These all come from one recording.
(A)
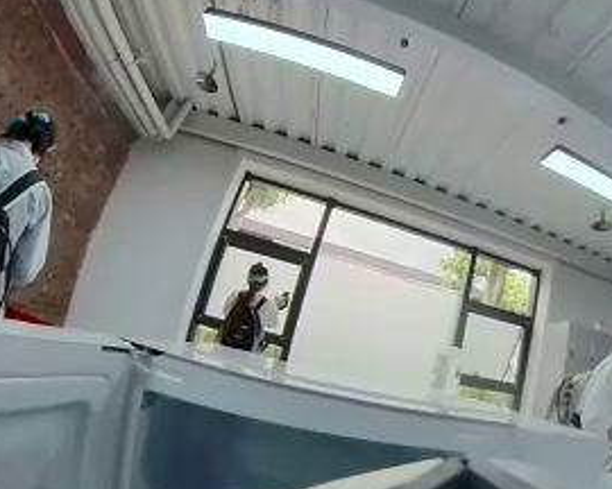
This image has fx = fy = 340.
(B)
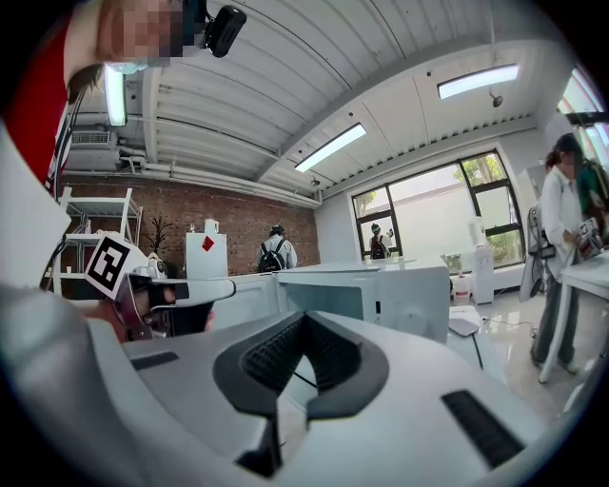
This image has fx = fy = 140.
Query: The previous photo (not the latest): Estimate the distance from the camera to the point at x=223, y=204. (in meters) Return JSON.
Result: {"result_m": 3.14}
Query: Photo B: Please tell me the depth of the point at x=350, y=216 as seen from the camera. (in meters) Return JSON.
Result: {"result_m": 3.06}
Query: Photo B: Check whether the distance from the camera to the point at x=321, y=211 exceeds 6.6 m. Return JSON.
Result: {"result": false}
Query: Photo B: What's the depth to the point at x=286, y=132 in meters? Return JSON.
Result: {"result_m": 1.68}
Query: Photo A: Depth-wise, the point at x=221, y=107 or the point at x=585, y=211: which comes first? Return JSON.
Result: {"result": "point at x=585, y=211"}
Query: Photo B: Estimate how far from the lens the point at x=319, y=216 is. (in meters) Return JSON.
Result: {"result_m": 3.69}
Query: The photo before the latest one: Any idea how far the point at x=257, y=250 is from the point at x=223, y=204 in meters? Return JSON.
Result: {"result_m": 0.48}
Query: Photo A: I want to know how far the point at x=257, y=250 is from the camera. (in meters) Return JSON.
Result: {"result_m": 3.18}
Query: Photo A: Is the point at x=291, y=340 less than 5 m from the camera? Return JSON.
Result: {"result": true}
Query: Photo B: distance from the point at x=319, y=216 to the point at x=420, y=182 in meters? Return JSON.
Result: {"result_m": 2.40}
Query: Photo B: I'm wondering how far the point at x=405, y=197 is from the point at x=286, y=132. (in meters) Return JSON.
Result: {"result_m": 2.38}
